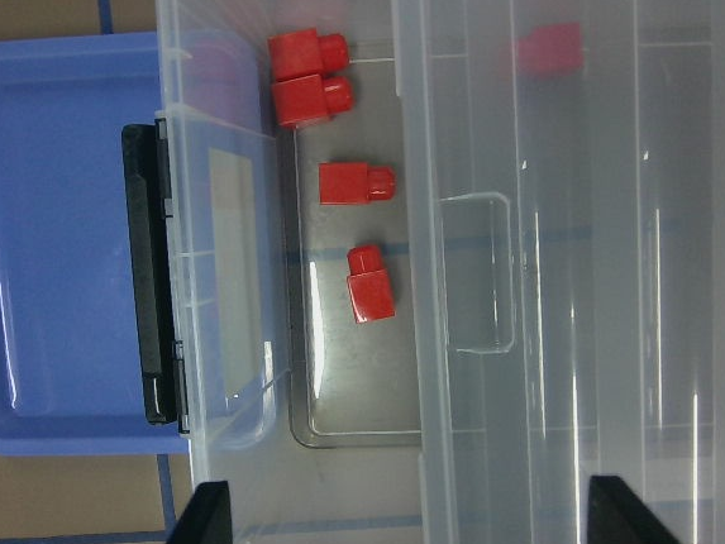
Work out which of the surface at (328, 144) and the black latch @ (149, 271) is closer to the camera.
The black latch @ (149, 271) is closest.

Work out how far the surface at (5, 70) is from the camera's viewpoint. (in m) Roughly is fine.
The surface at (5, 70) sits about 0.46 m away.

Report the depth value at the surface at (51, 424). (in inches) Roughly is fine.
That's 20 in.

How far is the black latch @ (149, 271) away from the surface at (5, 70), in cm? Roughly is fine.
approx 26 cm

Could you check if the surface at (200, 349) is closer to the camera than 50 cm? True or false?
True.

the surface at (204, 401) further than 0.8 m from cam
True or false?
False.

